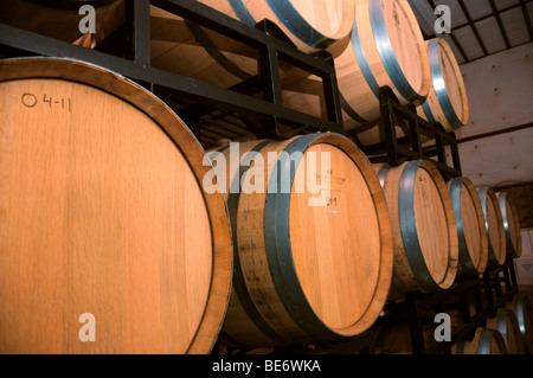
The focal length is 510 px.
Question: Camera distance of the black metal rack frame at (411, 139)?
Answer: 268 cm

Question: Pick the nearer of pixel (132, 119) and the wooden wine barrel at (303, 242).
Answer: Pixel (132, 119)

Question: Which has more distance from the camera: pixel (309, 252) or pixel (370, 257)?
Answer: Pixel (370, 257)

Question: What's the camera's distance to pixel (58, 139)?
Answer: 109 cm

